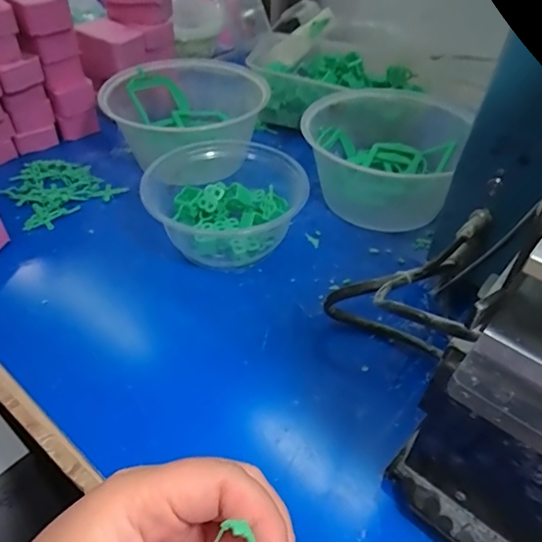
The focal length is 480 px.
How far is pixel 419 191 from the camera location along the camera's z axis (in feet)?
1.439

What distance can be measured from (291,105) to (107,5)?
237 millimetres

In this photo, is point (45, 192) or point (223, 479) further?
point (45, 192)

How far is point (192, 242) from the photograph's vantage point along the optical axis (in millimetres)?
397

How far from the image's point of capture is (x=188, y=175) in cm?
44.2

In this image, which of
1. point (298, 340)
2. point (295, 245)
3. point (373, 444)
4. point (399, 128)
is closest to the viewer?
point (373, 444)

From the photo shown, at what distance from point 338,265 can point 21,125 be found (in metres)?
0.368

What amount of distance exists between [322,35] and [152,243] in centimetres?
44.2

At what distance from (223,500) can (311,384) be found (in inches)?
6.56

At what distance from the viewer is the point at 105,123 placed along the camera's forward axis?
0.558m

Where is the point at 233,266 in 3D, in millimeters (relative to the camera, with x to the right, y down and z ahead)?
(-31, -4, 403)

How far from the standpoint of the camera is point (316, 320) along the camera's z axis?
14.50 inches

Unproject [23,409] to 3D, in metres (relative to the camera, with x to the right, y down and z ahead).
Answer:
(-0.161, 0.090, 0.311)

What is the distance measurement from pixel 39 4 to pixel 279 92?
0.251m

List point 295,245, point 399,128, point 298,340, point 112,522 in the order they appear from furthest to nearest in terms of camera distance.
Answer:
1. point 399,128
2. point 295,245
3. point 298,340
4. point 112,522

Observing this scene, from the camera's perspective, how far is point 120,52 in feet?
1.732

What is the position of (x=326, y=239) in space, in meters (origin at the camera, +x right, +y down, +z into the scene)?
(0.051, -0.029, 0.437)

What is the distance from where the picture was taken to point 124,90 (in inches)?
19.95

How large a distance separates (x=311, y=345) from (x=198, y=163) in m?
0.199

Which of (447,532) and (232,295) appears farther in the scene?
(232,295)

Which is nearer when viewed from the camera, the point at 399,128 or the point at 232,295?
the point at 232,295

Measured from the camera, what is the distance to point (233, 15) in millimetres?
732

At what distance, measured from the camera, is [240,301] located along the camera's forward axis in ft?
1.242
